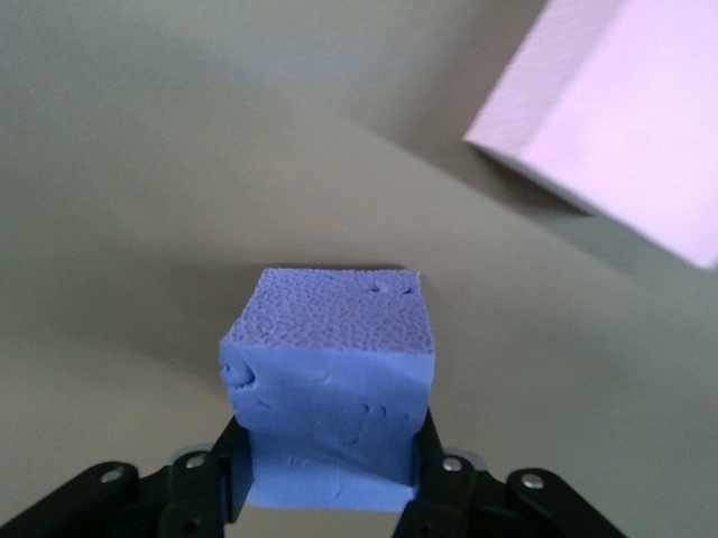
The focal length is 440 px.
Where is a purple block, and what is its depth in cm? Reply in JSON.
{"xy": [328, 352], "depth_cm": 12.3}
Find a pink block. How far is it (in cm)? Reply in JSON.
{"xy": [601, 109], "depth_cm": 10.2}
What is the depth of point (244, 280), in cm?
17.8
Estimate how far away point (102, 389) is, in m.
0.197
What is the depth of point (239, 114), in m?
0.155
